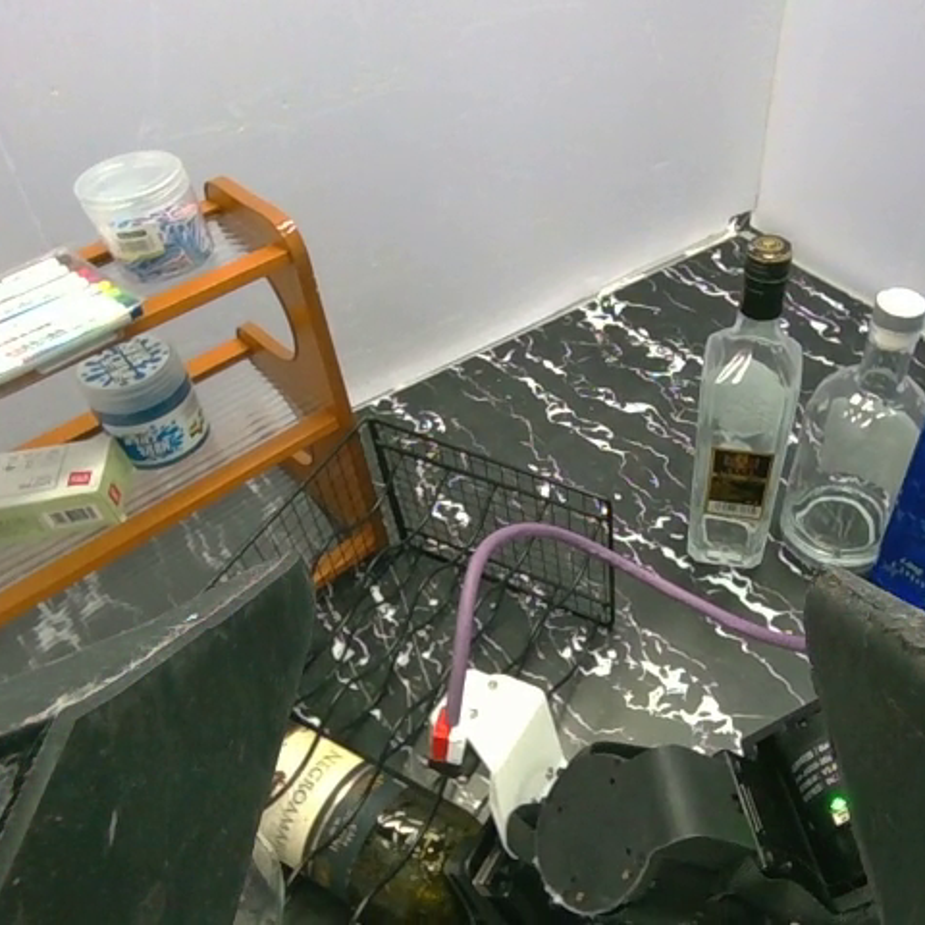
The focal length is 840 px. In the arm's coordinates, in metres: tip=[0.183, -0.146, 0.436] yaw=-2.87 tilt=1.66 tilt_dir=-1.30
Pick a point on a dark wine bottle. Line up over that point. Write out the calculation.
Dark wine bottle: at (367, 829)
Where the gripper would land: below the image
Offset right in the image ≈ -0.113 m
Offset up in the image ≈ 0.093 m
Image right, in the arm's axes = (cos(yaw), sin(yaw)) = (cos(-2.87), sin(-2.87)) = (-0.963, -0.268)
Image up, in the arm's axes = (-sin(yaw), cos(yaw)) = (0.268, -0.963)
Move = offset right · image right + offset up · image up = -0.113 · (-0.963, -0.268) + 0.093 · (0.268, -0.963) = (0.134, -0.059) m
New position = tip + move = (0.183, -0.146) + (0.134, -0.059) = (0.317, -0.205) m
Length of the move = √(0.134² + (-0.059)²) = 0.146 m
Already lined up (within 0.02 m)? 0.146 ≥ 0.02, so no
